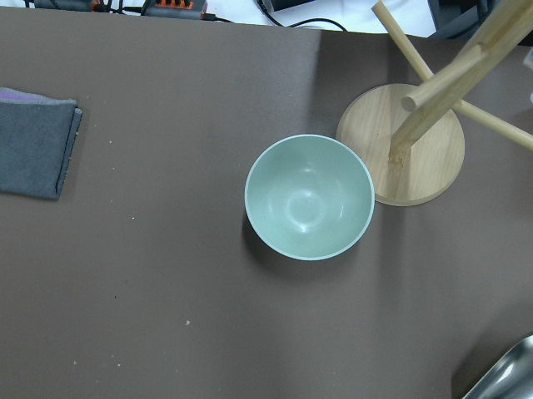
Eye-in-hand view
Give me the width of the green bowl, please. About 134mm.
Tell me how far into the scene the green bowl sits, measured from the camera. I'd estimate 447mm.
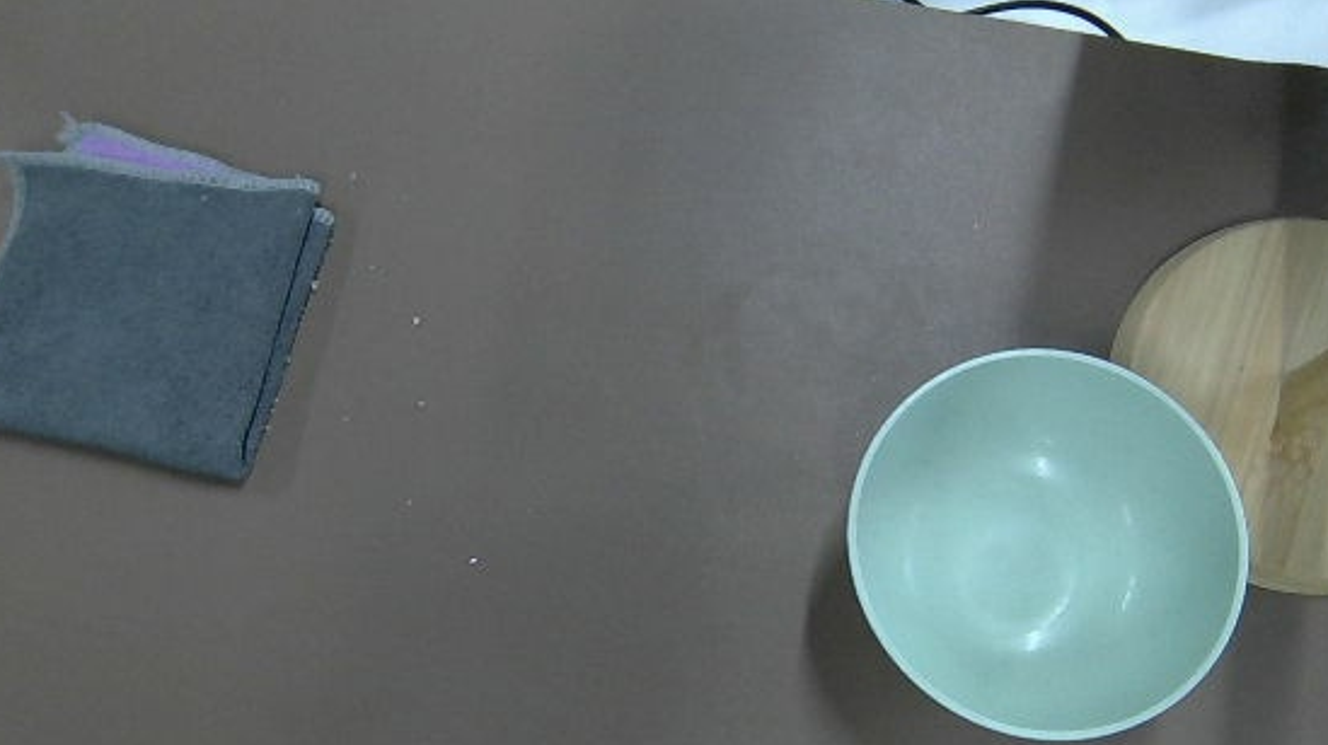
Tell me how far into the scene the green bowl at x=1048, y=547 sits, measured from the camera. I'd estimate 423mm.
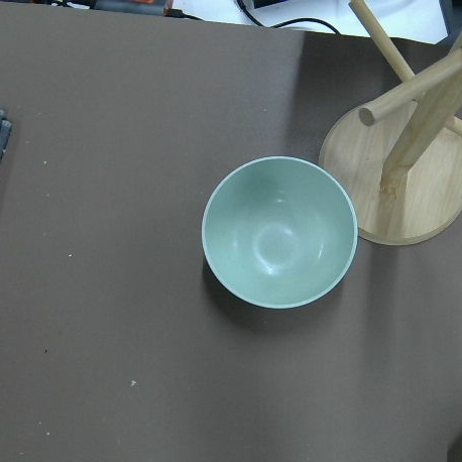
Tell me how far into the scene the green bowl sits, measured from the camera. I'd estimate 450mm.
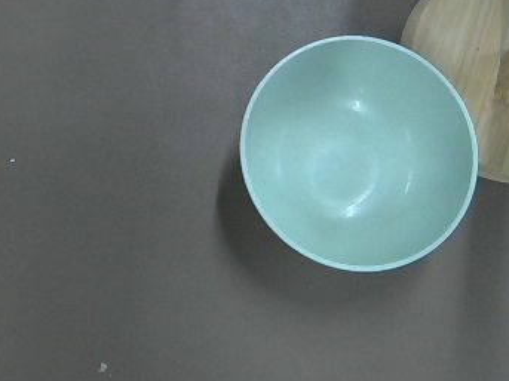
Tell me how far into the scene the green bowl sits, measured from the camera. I'd estimate 432mm.
